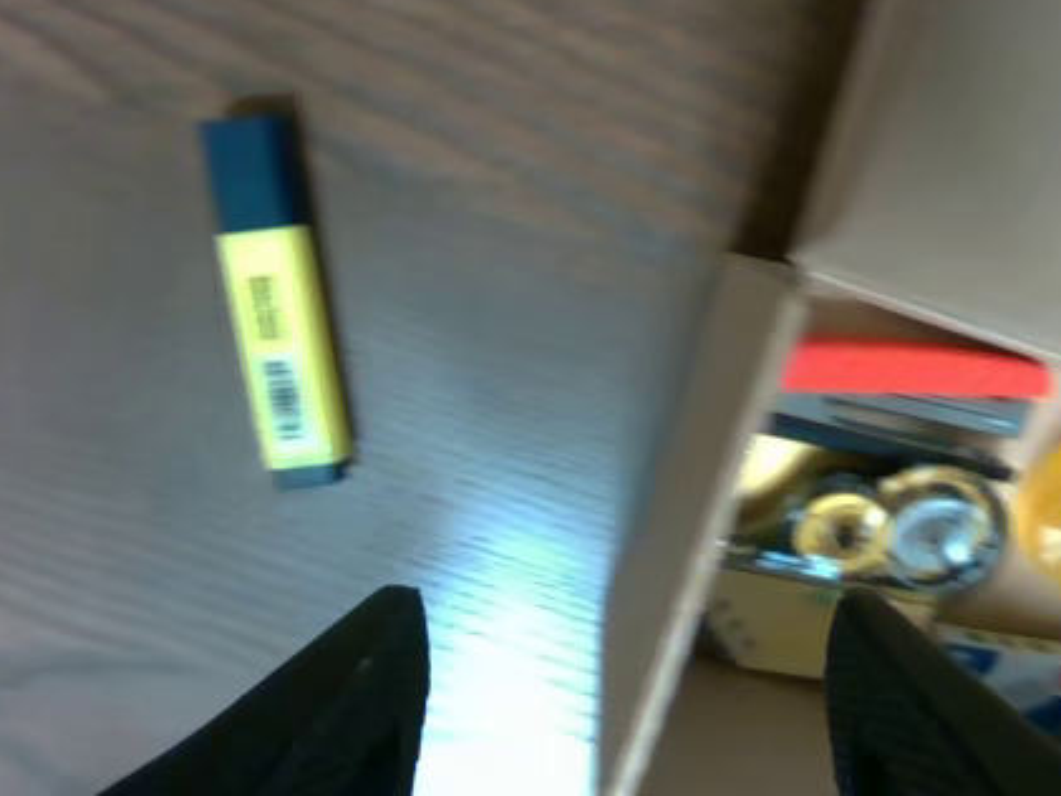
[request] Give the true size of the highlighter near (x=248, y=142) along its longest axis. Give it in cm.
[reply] Looks like 11.3 cm.
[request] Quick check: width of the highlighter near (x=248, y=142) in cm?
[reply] 2.7 cm
